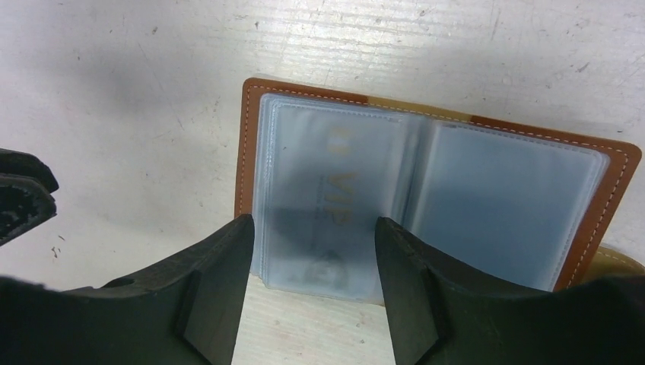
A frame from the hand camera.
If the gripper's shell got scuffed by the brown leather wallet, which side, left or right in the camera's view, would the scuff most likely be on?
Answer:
right
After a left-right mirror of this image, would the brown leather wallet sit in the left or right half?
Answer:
left
